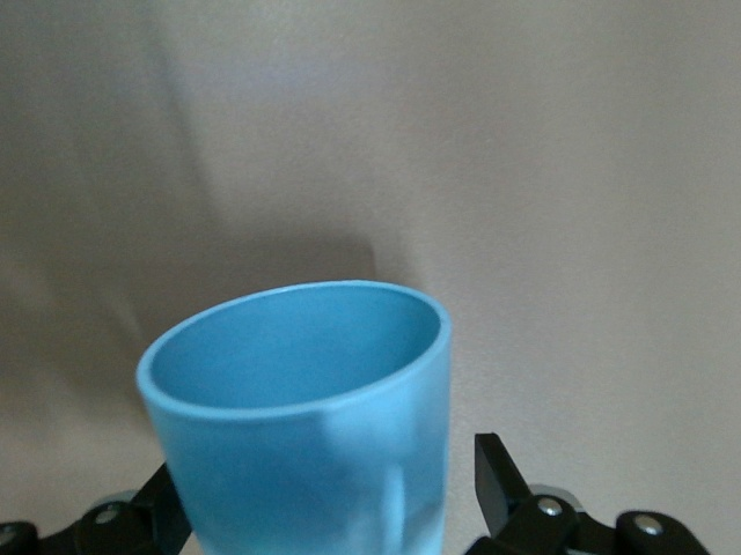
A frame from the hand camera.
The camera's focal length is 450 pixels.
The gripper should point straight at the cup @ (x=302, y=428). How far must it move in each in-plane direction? 0.2 inches to the left, 1.5 inches up.
